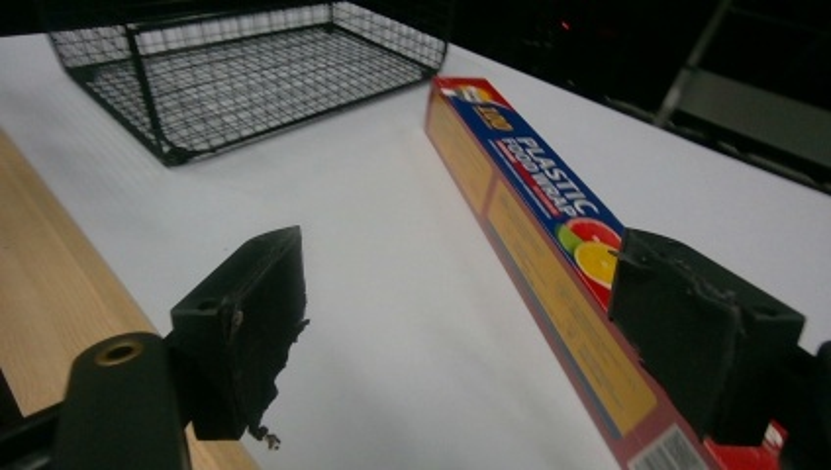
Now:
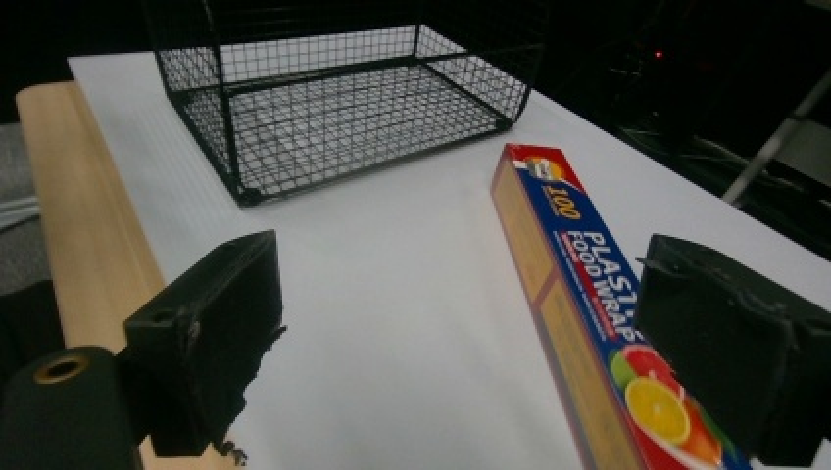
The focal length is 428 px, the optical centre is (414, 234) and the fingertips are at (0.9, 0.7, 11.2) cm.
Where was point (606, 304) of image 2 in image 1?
[546, 190]
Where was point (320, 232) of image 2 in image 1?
[257, 180]
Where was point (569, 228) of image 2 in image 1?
[502, 136]
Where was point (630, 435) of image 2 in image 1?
[583, 288]
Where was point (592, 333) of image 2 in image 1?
[538, 214]
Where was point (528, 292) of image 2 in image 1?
[473, 206]
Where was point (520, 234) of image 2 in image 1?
[457, 154]
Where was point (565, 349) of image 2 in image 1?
[515, 241]
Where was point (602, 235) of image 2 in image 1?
[534, 140]
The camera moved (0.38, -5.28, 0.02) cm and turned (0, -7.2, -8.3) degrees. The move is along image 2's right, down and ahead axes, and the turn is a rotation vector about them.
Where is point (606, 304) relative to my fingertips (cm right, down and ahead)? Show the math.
Match in image 1: (546, 190)
Lens distortion: small
Without the rotation = (546, 190) rotated by (0, 7.2, 8.3) degrees = (613, 212)
Disparity in y = 212 - 304 = -92 px
Pixels from centre = 212 - 234 = -22 px
Depth = (focal length * move down - pixels from centre * move ahead) / disparity = (428 * (-5.28) - (-22) * 0.02) / (-92) = (-2259.84 - (-0.44)) / (-92) = -2259.4 / (-92) = 24.6 cm
Right of the camera = (x - centre x) * depth / focal length = (606 - 414) * 24.6 / 428 = 11.0 cm
Down from the camera = (y - centre y) * depth / focal length = (304 - 234) * 24.6 / 428 = 4.0 cm
Offset = (right, down, depth) - fingertips = (11.0, 4.0, 24.6) - (0.9, 0.7, 11.2) = (10.1, 3.3, 13.4) cm
If I closed now, would that point be between the fingertips? no
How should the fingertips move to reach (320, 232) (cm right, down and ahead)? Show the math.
Match in image 1: (257, 180)
Lens distortion: small
Without the rotation = (257, 180) rotated by (0, 7.2, 8.3) degrees = (324, 164)
Disparity in y = 164 - 232 = -68 px
Pixels from centre = 164 - 234 = -70 px
Depth = (focal length * move down - pixels from centre * move ahead) / disparity = (428 * (-5.28) - (-70) * 0.02) / (-68) = (-2259.84 - (-1.4)) / (-68) = -2258.44 / (-68) = 33.2 cm
Right of the camera = (x - centre x) * depth / focal length = (320 - 414) * 33.2 / 428 = -7.3 cm
Down from the camera = (y - centre y) * depth / focal length = (232 - 234) * 33.2 / 428 = -0.2 cm
Offset = (right, down, depth) - fingertips = (-7.3, -0.2, 33.2) - (0.9, 0.7, 11.2) = (-8.2, -0.9, 22.0) cm
If I closed now, would that point be between the fingertips? no
